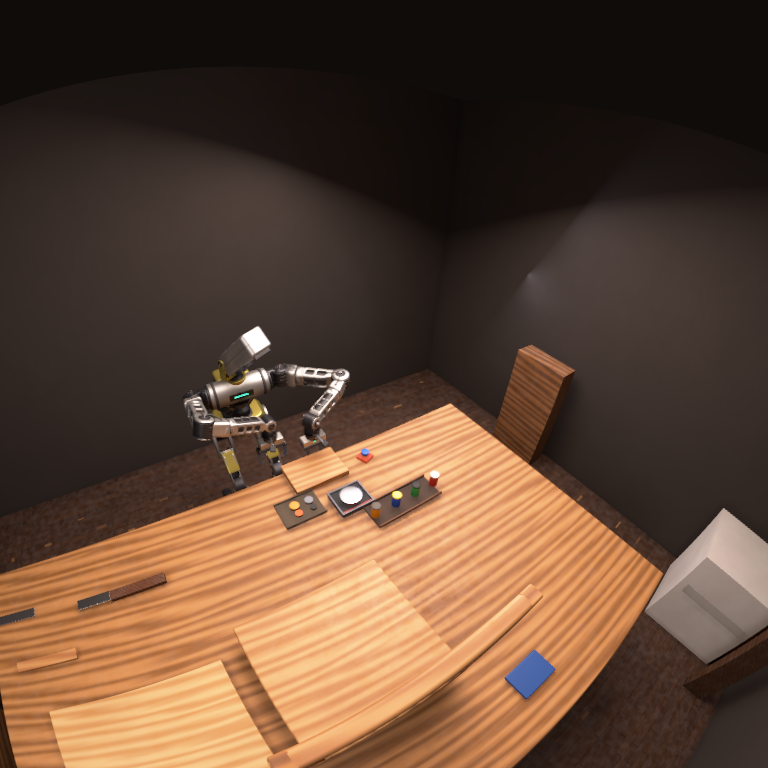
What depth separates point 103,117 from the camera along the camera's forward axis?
1.216 metres

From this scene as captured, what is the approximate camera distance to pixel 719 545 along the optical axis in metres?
1.358

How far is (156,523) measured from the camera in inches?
49.65

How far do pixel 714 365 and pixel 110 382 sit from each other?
3.700 m

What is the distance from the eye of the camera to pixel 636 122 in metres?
1.481

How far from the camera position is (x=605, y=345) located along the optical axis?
7.226 feet

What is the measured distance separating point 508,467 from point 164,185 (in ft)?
7.712

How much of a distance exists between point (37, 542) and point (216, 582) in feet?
6.418

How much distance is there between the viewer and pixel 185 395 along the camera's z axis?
1.517 meters

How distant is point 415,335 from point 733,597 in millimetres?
3247

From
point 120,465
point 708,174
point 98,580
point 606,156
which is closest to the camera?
point 98,580

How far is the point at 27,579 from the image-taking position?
87.5cm

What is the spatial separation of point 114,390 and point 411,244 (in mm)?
2471

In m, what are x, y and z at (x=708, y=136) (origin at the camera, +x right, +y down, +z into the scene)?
(1.751, -1.336, 1.169)

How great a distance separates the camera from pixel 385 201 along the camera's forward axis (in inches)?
100.77

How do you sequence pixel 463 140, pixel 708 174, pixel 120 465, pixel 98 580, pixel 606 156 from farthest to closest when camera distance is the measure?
pixel 463 140
pixel 120 465
pixel 606 156
pixel 708 174
pixel 98 580

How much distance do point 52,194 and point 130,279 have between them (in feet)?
2.352

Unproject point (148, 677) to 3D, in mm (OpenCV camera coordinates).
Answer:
(-740, 923, 762)

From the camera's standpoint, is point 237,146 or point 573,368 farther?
point 573,368

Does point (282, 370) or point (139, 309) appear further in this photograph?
point (139, 309)

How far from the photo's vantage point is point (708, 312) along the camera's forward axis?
1.548 metres

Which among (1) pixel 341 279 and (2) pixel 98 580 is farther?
(1) pixel 341 279

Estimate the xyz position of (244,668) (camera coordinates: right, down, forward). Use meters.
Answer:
(-0.429, 0.874, 0.871)
